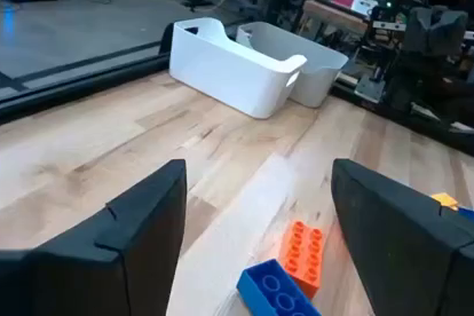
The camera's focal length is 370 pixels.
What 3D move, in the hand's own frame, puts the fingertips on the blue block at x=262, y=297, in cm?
1.5cm right, 13.8cm down, 8.8cm forward

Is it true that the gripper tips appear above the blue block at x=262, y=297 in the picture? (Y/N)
Y

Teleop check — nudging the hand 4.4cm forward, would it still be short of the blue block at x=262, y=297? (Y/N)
Y

